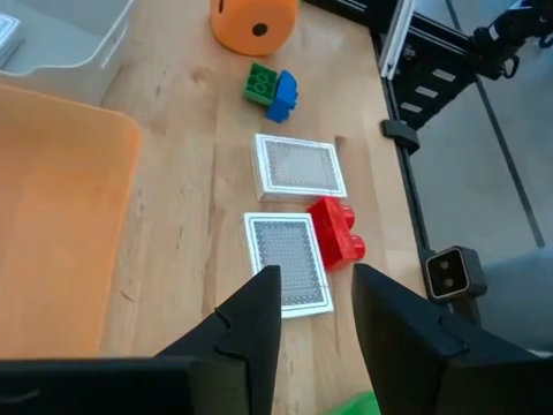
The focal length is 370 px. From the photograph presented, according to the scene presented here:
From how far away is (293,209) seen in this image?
0.360 metres

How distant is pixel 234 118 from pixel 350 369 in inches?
10.36

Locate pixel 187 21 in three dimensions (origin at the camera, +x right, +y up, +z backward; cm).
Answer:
(-10.3, 21.4, -43.0)

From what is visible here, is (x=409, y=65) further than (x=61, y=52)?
Yes

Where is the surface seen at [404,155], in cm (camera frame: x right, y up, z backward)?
(16.3, 6.7, -47.2)

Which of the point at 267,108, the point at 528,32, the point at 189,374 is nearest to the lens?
the point at 189,374

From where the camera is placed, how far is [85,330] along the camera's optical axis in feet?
0.811

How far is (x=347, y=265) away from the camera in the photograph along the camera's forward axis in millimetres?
352

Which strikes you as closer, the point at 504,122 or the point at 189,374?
the point at 189,374

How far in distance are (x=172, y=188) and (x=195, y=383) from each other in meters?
0.298

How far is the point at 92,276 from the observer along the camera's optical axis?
0.868 ft

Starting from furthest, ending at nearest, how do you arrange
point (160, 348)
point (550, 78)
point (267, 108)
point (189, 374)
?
point (550, 78) > point (267, 108) > point (160, 348) > point (189, 374)

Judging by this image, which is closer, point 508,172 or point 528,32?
point 528,32

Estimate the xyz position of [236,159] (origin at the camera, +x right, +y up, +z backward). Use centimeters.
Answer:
(-3.9, 4.6, -36.4)

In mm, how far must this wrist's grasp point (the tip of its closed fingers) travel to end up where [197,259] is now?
206

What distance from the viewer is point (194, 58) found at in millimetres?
407

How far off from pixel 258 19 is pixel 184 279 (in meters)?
0.284

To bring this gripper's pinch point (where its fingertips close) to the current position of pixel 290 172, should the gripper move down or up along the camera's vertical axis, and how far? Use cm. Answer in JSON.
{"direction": "up", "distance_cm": 5.4}

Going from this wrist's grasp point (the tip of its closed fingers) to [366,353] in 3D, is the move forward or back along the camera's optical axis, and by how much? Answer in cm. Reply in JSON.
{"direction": "back", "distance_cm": 1.8}

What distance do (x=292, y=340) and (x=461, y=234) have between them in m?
1.658

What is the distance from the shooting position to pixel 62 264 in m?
0.260

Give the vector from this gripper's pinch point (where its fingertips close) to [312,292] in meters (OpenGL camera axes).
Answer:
(0.019, -0.049, -0.197)

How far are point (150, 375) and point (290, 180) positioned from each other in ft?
1.060

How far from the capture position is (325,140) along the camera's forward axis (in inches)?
16.81

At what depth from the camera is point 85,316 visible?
25.1cm

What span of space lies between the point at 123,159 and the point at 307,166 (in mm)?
169

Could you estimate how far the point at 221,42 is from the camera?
1.398 ft
